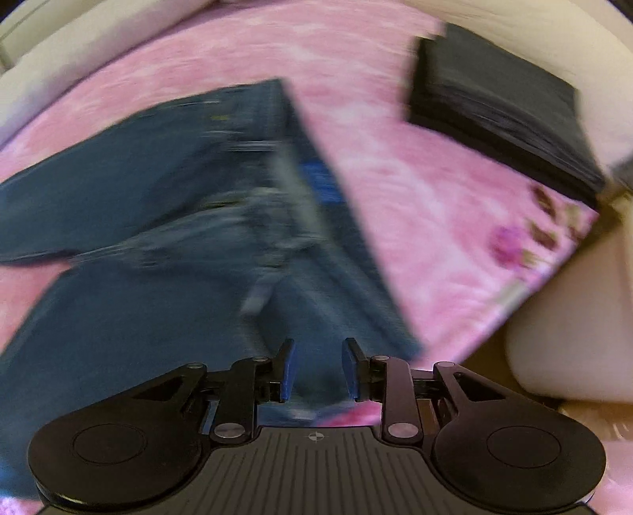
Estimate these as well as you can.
The pink blanket at <414, 190> from pixel <502, 112>, distance in centimeters? No need to be exact. Just the number. 18
The jeans at <158, 238> — depth in centimeters? No need to be exact. Just the number. 26
From this vantage point, how far off is the pink blanket at <414, 190> in centimeters? No need to be exact. Just the number. 29
Is the separation between pixel <502, 112> and the camera under 50 cm? Answer yes or no. yes
please estimate depth for pixel <495, 460>
In centimeters, please. No need to be exact. Just the number. 4
